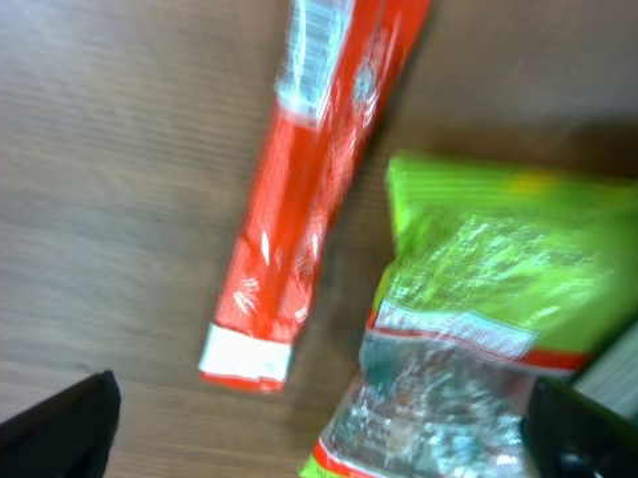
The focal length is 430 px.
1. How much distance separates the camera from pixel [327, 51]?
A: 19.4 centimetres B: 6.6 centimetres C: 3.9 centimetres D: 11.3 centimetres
D: 11.3 centimetres
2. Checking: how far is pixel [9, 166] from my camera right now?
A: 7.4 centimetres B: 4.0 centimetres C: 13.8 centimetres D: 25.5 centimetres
C: 13.8 centimetres
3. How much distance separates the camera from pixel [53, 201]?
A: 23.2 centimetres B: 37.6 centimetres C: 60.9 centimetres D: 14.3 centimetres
D: 14.3 centimetres
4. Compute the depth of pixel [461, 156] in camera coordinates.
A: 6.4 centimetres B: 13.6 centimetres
B: 13.6 centimetres
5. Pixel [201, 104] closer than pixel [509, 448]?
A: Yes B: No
A: Yes
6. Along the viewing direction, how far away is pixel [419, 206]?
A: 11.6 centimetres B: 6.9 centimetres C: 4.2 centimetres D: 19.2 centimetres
A: 11.6 centimetres
